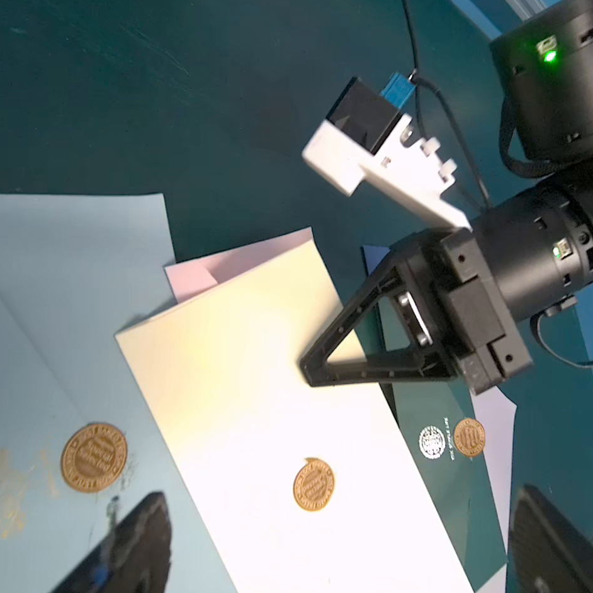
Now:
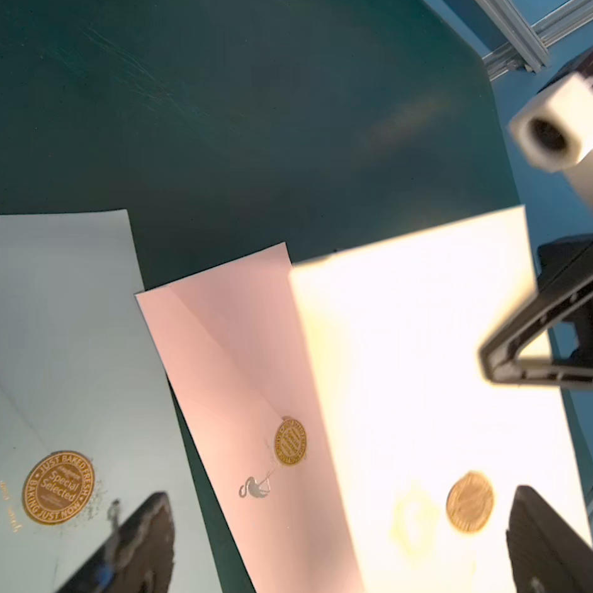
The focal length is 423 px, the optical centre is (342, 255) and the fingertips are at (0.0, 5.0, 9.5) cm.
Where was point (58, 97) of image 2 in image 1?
[99, 88]
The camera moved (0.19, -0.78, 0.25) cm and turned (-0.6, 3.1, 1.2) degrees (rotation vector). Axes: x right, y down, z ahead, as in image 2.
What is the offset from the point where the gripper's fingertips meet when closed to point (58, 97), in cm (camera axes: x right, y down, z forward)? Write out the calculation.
In image 1: (99, 88)
Lens distortion: small
Without the rotation = (99, 88) rotated by (0.6, -3.1, -1.2) degrees = (63, 83)
Disparity in y = 83 - 97 = -14 px
Pixels from centre = 83 - 255 = -172 px
Depth = (focal length * move down - pixels from centre * move ahead) / disparity = (423 * (-0.78) - (-172) * 0.25) / (-14) = (-329.94 - (-43)) / (-14) = -286.94 / (-14) = 20.5 cm
Right of the camera ≈ -13.8 cm
Down from the camera ≈ -7.2 cm
Offset = (right, down, depth) - fingertips = (-13.8, -7.2, 20.5) - (0.0, 5.0, 9.5) = (-13.8, -12.2, 11.0) cm
Is that point where the fingertips would close? no
